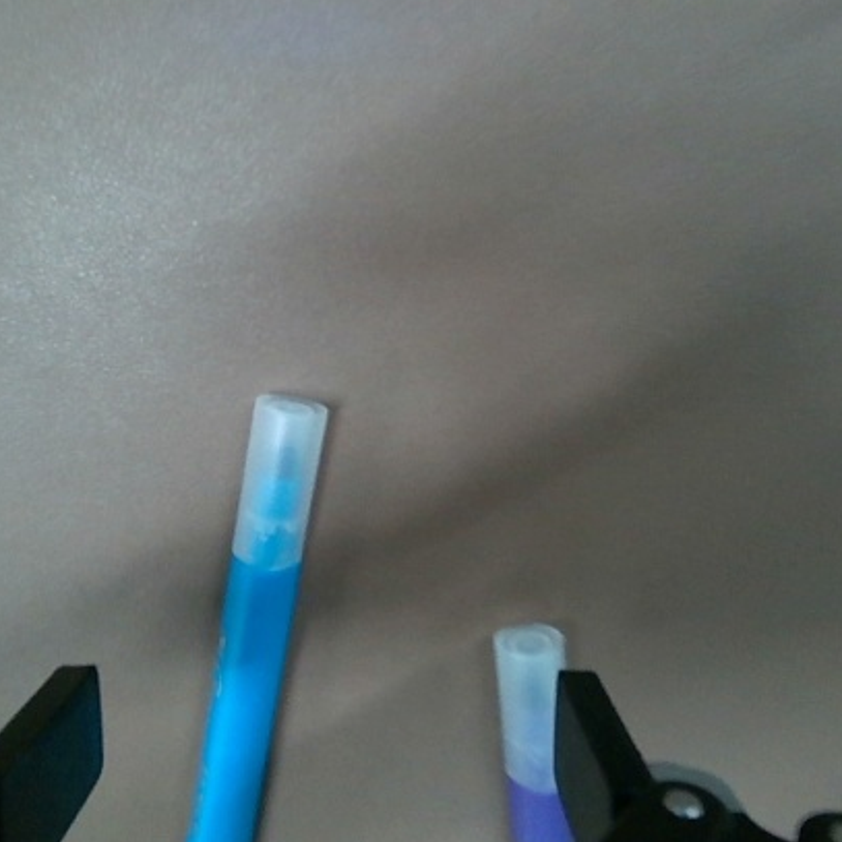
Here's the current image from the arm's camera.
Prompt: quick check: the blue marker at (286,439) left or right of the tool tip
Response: Should be left.

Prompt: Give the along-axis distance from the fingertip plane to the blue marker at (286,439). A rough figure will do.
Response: Around 1 centimeter forward.

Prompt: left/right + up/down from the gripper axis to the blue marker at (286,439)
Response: It's 0.011 m left and 0.050 m up.

